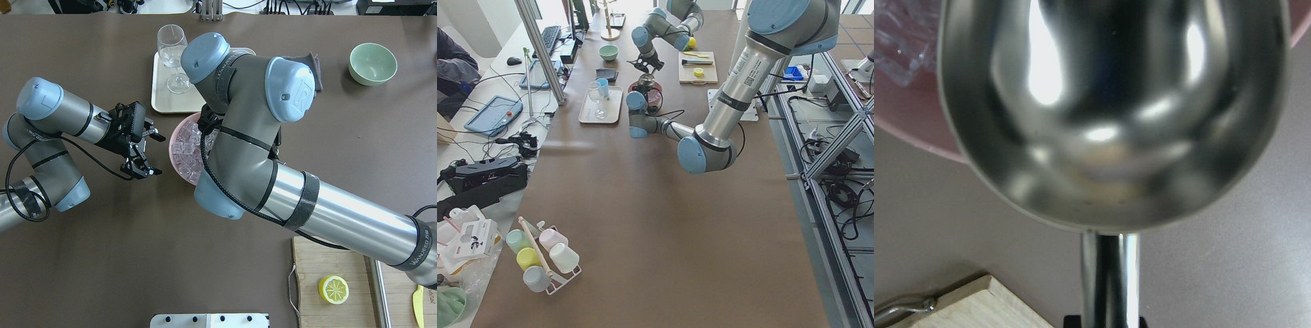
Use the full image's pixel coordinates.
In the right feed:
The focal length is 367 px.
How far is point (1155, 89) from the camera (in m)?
0.111
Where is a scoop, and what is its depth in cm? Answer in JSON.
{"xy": [1111, 90], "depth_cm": 11.1}
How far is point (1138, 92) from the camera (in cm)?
11.1
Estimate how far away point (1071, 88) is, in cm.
11.2
